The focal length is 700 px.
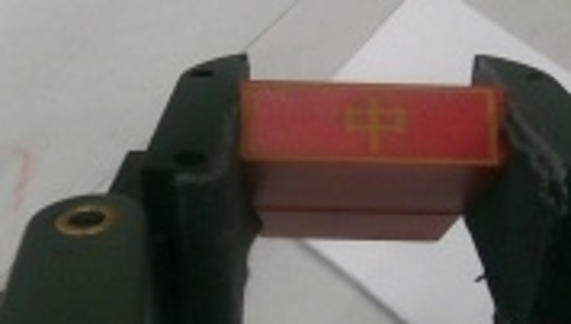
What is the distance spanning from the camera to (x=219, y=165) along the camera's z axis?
0.273ft

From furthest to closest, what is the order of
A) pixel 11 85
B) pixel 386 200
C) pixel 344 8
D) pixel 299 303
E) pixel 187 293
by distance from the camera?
pixel 344 8, pixel 11 85, pixel 299 303, pixel 386 200, pixel 187 293

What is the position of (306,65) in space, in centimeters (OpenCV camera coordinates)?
(0.7, -3.2, 23.1)

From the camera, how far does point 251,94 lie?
0.331ft

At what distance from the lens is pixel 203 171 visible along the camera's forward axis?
82mm

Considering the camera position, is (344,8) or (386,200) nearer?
(386,200)

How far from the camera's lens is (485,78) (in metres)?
0.11

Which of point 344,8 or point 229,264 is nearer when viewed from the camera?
point 229,264

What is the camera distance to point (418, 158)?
98 mm

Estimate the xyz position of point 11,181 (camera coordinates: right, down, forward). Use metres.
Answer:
(-0.080, 0.006, 0.207)

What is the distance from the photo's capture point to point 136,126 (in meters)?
0.22

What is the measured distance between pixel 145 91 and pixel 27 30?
0.150 feet

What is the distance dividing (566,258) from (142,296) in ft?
0.17

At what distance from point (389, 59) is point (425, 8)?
2.6 centimetres

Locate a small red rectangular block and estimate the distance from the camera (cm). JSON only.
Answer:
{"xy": [370, 158], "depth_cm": 9.8}

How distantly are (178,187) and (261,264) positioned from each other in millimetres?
122

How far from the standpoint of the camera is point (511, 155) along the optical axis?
96mm

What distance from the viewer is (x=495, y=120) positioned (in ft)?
0.33
